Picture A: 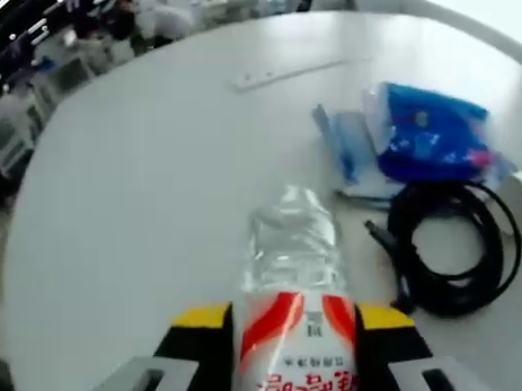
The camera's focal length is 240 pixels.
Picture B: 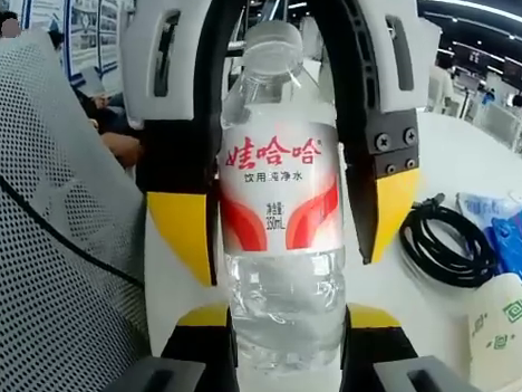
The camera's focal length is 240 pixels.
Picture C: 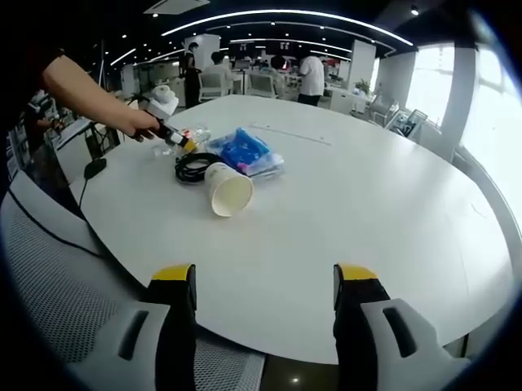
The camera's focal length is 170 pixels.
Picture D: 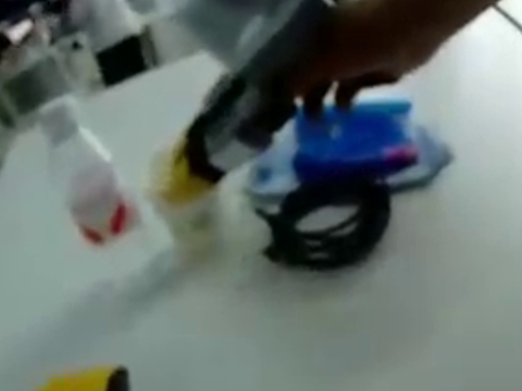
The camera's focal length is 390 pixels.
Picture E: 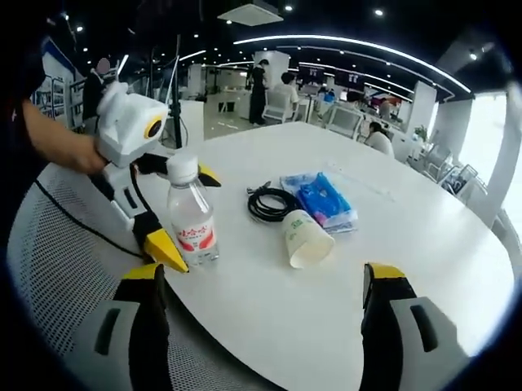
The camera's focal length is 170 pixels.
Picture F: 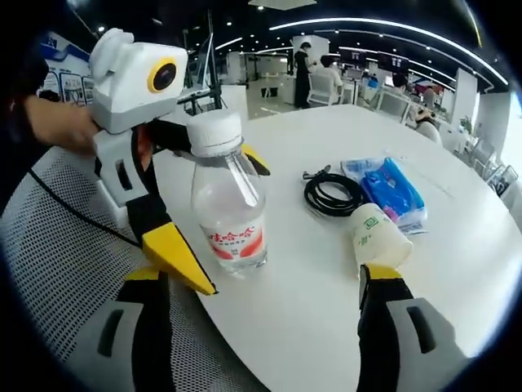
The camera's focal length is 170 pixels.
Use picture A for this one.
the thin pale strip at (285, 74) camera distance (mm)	343
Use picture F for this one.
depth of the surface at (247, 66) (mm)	4577
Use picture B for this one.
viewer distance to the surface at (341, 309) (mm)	90
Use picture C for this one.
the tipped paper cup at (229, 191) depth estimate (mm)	259
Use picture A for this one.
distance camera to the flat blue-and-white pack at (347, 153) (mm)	186
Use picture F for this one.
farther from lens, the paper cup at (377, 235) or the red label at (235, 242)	paper cup
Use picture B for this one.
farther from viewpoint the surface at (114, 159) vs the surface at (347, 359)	surface at (114, 159)
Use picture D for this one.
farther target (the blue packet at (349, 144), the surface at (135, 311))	blue packet at (349, 144)
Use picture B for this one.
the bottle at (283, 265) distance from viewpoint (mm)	84
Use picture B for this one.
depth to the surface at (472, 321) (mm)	97
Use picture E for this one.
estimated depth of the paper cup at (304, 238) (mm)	235
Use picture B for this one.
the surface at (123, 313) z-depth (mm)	131
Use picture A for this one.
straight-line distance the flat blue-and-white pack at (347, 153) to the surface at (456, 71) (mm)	494
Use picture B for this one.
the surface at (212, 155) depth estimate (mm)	71
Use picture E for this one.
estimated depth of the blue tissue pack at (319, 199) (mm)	366
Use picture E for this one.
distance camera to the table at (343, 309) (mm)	195
